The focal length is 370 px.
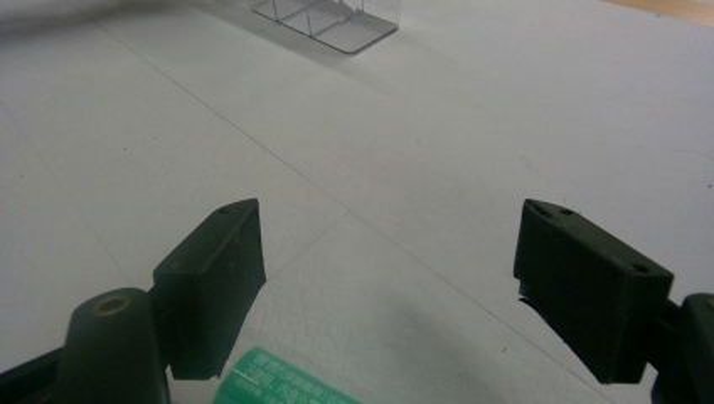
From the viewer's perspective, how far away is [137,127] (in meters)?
0.227

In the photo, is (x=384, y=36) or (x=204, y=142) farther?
(x=384, y=36)

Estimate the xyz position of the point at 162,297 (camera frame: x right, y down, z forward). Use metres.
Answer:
(-0.035, 0.017, 0.065)

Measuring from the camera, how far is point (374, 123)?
220 mm

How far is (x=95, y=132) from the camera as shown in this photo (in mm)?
225

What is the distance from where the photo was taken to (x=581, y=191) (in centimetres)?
18.2

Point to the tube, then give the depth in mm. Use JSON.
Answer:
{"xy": [282, 382], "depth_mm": 107}

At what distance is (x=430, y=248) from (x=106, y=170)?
0.594 feet

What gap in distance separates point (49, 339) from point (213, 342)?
122 mm

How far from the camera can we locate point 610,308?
6.8cm

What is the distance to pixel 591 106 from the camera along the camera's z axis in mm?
223

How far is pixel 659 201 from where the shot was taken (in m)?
0.177

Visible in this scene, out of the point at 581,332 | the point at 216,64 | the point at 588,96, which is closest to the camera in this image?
the point at 581,332

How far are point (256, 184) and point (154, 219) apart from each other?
0.052 meters

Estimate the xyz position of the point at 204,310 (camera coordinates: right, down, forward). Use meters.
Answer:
(-0.028, 0.020, 0.067)

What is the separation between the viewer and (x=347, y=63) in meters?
0.264

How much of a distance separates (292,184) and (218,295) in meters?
0.123

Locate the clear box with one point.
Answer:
(329, 19)

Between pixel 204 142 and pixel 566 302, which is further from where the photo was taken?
pixel 204 142
